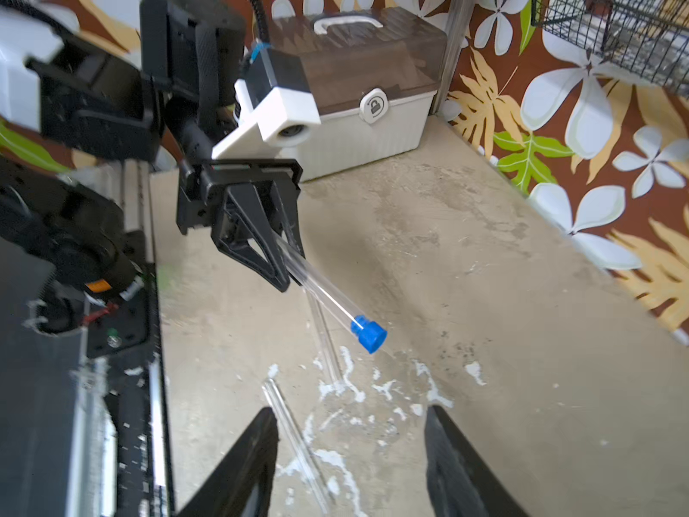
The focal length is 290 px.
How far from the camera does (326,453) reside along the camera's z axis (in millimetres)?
335

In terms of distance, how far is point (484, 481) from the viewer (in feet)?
0.210

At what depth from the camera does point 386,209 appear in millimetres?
566

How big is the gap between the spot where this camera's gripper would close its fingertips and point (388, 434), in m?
0.297

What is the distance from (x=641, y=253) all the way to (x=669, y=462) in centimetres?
29.3

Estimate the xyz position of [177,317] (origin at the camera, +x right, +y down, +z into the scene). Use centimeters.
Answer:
(-23.9, 7.8, 42.1)

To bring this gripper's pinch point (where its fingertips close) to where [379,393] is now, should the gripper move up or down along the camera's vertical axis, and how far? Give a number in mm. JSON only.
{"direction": "down", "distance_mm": 112}

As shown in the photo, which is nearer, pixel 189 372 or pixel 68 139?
pixel 68 139

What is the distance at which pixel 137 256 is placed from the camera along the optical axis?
46.9cm

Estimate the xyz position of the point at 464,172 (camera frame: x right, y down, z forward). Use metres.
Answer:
(0.268, -0.178, 0.642)

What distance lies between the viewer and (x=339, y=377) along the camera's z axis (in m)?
0.383

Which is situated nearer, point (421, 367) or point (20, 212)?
point (20, 212)

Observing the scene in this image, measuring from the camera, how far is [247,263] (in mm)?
241

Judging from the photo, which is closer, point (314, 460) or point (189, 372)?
point (314, 460)

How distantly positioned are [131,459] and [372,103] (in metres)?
0.571

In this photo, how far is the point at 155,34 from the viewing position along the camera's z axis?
0.695ft

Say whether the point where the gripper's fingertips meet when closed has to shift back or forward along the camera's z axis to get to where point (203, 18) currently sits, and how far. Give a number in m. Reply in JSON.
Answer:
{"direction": "forward", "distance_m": 0.111}

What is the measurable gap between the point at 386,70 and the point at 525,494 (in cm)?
58.8

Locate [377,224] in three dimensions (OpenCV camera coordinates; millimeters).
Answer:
(61, -59, 541)

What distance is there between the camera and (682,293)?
442 millimetres

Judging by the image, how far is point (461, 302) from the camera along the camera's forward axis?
1.492ft

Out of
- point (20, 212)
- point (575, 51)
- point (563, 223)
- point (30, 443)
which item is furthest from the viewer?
point (563, 223)

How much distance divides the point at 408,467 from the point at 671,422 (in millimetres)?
356

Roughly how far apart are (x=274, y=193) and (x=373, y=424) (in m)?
0.281

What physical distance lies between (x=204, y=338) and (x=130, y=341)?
0.297ft

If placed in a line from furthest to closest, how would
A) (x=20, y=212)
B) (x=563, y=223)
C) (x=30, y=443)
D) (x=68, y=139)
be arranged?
1. (x=563, y=223)
2. (x=30, y=443)
3. (x=20, y=212)
4. (x=68, y=139)

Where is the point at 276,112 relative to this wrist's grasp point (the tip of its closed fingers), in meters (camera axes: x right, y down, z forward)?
(-0.043, -0.132, 0.080)
